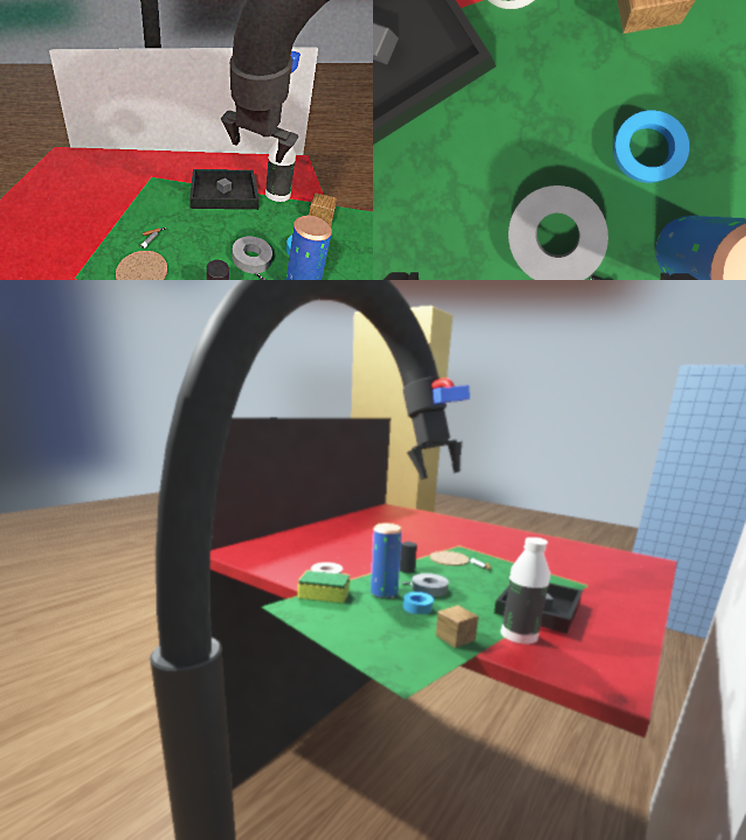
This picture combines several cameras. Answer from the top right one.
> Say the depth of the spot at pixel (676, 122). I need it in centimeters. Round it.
Maybe 34 cm.
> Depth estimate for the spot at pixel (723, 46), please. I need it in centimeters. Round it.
Estimated at 37 cm.
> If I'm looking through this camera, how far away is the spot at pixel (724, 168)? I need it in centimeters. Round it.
Looks like 35 cm.
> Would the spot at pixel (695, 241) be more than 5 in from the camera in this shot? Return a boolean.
true
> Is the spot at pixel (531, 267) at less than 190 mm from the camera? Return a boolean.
false
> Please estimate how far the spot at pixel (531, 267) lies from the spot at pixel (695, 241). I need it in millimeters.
Approximately 123 mm.
